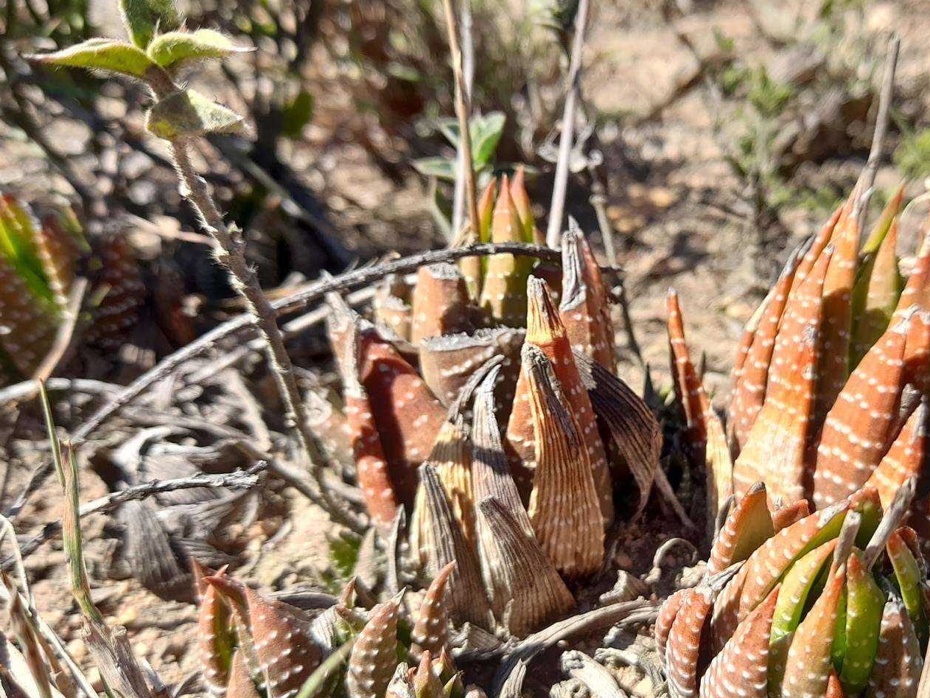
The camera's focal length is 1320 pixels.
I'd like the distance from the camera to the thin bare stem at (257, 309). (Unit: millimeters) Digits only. 211
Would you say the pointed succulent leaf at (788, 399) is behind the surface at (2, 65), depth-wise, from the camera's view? Nope.
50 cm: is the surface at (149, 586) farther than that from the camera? Nope.
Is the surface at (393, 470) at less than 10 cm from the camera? Nope.
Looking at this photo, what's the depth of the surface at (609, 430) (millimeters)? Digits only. 237
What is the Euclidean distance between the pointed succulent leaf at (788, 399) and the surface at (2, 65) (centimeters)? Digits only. 20.4
